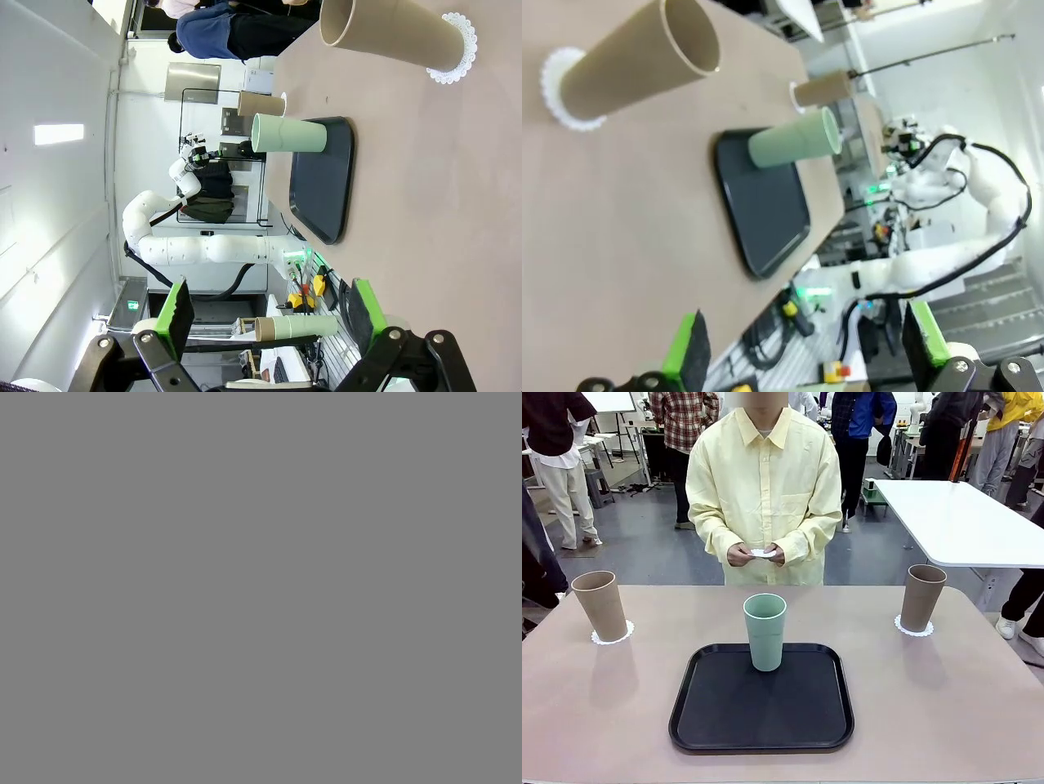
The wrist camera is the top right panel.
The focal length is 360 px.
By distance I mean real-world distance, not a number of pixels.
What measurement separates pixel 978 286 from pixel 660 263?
17.462 feet

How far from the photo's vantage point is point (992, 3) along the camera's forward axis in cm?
353.0

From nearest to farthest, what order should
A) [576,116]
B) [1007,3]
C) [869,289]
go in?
[576,116], [869,289], [1007,3]

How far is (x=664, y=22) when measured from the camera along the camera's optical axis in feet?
0.819

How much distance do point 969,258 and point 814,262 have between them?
1.724ft

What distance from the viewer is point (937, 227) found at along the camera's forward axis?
2.792 m

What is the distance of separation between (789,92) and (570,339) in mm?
866

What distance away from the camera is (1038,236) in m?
3.905

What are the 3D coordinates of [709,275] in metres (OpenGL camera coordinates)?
(-0.102, -0.110, -0.496)

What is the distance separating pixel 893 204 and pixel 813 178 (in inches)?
65.86

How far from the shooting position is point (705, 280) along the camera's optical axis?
1.596ft

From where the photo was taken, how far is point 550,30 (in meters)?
0.311

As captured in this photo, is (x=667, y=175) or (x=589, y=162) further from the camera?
(x=667, y=175)

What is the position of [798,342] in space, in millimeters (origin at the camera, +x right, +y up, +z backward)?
(48, -437, -1041)

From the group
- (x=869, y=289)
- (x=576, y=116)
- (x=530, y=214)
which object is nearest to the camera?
(x=530, y=214)

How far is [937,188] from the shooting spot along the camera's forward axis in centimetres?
239.4

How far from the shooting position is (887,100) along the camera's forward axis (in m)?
4.606

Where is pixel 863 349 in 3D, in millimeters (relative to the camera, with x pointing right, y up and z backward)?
(622, -1188, -2639)

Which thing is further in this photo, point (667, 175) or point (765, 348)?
point (765, 348)

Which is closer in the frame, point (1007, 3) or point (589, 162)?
point (589, 162)

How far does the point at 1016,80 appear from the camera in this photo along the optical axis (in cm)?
360.5

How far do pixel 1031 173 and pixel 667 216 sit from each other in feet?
15.287

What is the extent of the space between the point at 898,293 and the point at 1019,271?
4.803 meters
